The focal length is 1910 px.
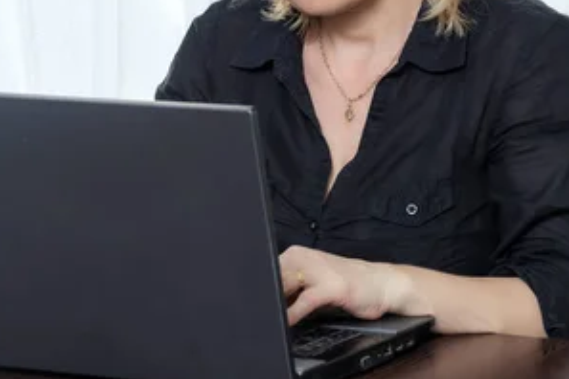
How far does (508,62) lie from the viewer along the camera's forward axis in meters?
2.10

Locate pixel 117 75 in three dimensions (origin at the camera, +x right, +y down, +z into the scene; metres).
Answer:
(-0.27, -0.18, 3.06)

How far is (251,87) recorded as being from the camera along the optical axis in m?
2.27

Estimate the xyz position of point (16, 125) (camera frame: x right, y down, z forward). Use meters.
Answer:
(-0.22, -0.05, 1.57)

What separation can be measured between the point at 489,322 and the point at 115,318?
406 millimetres

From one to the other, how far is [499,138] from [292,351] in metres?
0.59

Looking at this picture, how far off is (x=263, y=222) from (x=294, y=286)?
9.3 inches

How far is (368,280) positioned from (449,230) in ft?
1.19

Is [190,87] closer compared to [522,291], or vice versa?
[522,291]

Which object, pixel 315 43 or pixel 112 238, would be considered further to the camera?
pixel 315 43

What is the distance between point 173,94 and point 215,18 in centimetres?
11

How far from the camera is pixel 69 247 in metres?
1.60

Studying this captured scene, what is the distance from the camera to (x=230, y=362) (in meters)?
1.59

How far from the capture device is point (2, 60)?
3.19m

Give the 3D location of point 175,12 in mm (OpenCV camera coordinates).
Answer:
(-173, -281, 3024)

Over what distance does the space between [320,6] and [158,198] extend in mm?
593

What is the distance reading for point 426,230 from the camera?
2.12 metres

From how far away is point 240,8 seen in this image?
2354mm

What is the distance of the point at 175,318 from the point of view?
62.6 inches

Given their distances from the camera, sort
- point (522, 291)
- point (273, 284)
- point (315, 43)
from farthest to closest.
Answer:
1. point (315, 43)
2. point (522, 291)
3. point (273, 284)

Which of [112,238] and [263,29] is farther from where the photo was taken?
[263,29]

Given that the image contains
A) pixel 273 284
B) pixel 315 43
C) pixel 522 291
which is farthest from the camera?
pixel 315 43

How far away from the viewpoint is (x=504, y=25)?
83.9 inches
